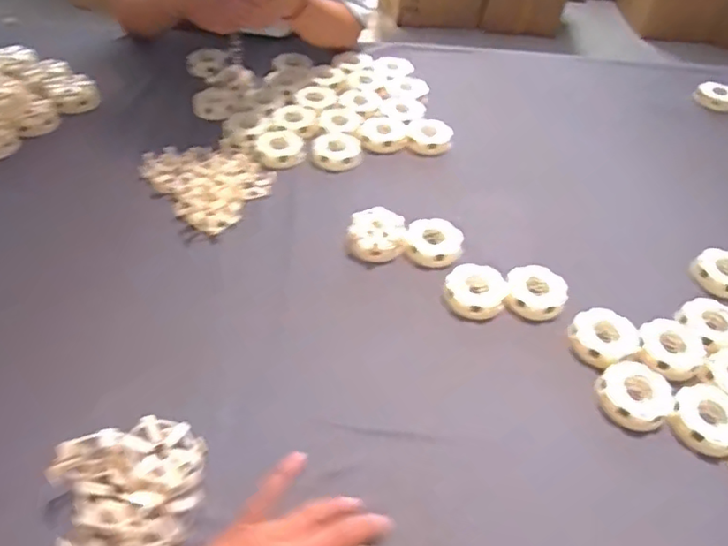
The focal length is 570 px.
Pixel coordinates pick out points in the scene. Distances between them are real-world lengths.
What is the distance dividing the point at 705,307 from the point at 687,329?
0.174 ft

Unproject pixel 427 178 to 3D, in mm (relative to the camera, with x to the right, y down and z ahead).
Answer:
(89, -134, 810)

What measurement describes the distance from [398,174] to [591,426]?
0.416 metres

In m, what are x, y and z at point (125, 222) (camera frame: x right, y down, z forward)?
(-0.302, -0.064, 0.723)

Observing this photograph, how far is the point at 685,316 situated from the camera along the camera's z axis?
64.1 cm

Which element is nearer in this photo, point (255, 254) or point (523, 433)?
point (523, 433)

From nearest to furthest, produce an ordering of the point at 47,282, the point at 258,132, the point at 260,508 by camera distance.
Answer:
the point at 260,508 < the point at 47,282 < the point at 258,132

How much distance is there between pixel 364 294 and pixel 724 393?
0.376m

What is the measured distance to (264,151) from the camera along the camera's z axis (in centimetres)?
80.1

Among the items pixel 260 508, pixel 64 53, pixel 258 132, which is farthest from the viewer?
pixel 64 53

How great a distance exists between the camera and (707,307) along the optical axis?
642 mm

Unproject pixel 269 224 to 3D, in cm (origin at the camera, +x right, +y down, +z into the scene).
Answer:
(-11.8, -6.0, 71.4)

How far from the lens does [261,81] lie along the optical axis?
0.939 metres

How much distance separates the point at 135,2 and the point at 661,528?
1.025 meters

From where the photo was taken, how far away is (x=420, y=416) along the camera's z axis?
577 mm

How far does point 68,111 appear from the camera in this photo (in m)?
0.872

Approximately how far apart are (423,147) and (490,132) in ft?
0.425

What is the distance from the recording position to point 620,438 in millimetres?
551

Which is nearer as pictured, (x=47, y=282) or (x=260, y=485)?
(x=260, y=485)

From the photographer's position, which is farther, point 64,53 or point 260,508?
point 64,53

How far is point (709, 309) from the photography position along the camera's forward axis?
63.9 centimetres

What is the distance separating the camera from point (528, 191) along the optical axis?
0.816 metres

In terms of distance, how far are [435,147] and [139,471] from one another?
0.587 meters
